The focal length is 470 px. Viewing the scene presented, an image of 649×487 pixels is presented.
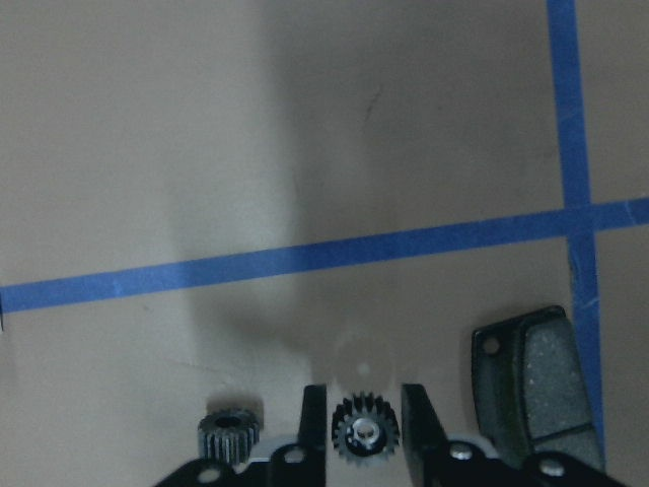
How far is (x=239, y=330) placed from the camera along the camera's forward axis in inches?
6.96

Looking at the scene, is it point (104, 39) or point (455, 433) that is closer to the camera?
point (104, 39)

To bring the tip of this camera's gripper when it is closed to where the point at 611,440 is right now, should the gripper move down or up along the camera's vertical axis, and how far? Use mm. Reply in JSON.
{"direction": "down", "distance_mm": 21}

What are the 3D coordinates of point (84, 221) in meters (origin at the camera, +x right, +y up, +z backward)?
(-0.087, 0.009, -0.169)

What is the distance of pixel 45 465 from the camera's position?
18.1 centimetres

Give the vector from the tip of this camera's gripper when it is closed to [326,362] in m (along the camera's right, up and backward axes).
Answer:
(-0.013, 0.013, -0.019)

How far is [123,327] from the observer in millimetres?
175

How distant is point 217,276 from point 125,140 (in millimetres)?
58

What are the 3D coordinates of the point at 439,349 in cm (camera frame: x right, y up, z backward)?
(4.3, -4.0, -18.0)

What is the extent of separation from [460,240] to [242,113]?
9.1 centimetres

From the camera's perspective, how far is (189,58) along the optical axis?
0.163m

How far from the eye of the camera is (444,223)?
0.173 metres

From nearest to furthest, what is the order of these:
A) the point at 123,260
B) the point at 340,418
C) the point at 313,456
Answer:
the point at 313,456, the point at 340,418, the point at 123,260

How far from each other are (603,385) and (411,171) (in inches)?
4.46

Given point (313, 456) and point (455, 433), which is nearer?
point (313, 456)

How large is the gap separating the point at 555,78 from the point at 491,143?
0.031 metres

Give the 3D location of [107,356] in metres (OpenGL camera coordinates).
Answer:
(-0.082, -0.042, -0.176)

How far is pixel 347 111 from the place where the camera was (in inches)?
6.56

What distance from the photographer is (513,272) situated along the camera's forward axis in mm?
176

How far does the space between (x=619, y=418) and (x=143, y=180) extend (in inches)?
8.04

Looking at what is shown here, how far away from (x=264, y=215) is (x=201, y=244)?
0.083 ft

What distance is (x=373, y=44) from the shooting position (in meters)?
0.164

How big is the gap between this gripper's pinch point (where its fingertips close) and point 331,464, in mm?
40

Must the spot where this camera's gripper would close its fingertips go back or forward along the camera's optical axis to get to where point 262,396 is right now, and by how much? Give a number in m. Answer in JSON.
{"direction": "forward", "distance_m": 0.020}

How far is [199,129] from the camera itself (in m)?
0.166

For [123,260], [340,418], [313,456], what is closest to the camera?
[313,456]

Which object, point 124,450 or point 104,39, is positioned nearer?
point 104,39
